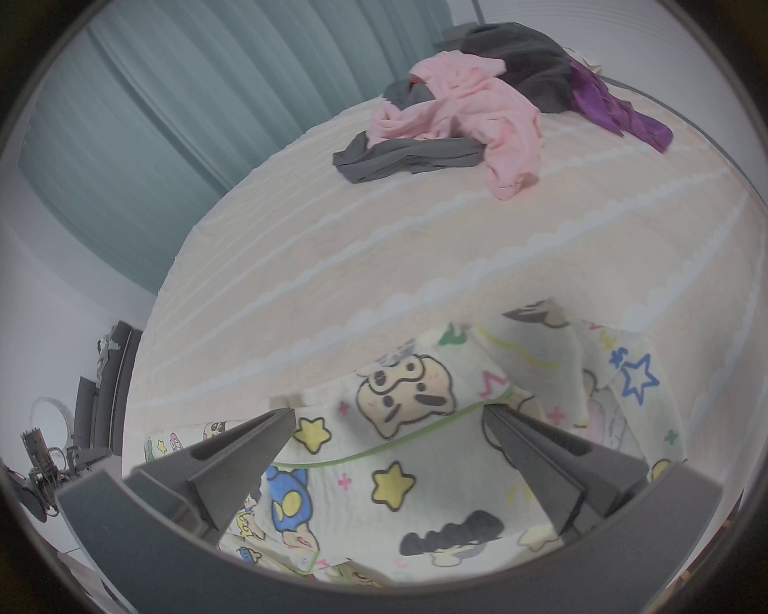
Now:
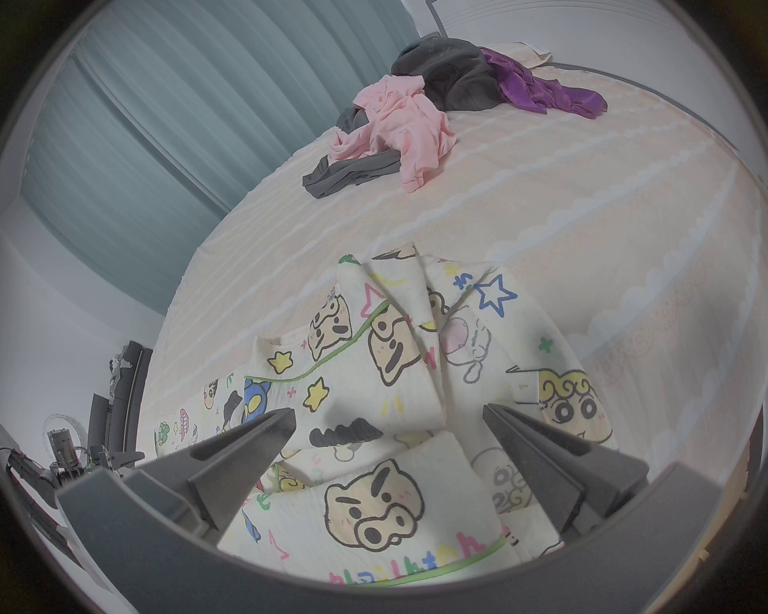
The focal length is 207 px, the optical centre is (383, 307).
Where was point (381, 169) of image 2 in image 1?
[450, 159]
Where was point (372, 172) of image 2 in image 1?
[437, 160]
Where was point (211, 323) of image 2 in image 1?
[208, 330]
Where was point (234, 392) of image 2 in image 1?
hidden
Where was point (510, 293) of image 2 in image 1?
[653, 379]
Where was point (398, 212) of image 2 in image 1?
[496, 227]
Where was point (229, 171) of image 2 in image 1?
[235, 145]
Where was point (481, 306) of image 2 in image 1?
[625, 392]
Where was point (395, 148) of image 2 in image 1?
[477, 138]
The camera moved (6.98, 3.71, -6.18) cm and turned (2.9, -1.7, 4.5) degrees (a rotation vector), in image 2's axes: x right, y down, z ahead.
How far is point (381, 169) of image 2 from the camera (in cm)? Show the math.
Same point in image 1: (450, 159)
Lens distortion: too large to triangulate
Depth ≈ 25.8 cm
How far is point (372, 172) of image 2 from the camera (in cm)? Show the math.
Same point in image 1: (437, 160)
Lens distortion: too large to triangulate
Depth ≈ 26.6 cm
